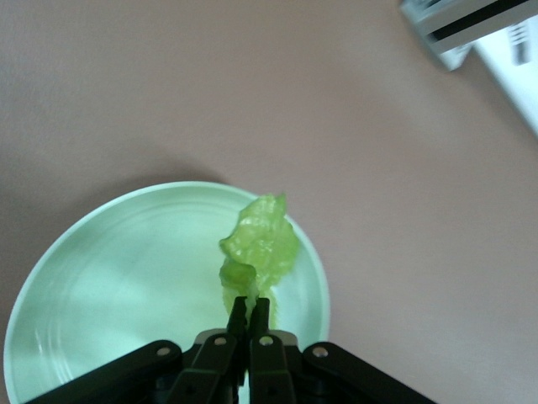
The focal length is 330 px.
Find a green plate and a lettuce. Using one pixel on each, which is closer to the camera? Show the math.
Green plate: pixel (108, 279), depth ≈ 19.8 cm
Lettuce: pixel (259, 249), depth ≈ 16.0 cm
Comparison: 16.0 < 19.8
Answer: lettuce
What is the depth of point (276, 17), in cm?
23.6
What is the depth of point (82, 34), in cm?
19.1
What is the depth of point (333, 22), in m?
0.25
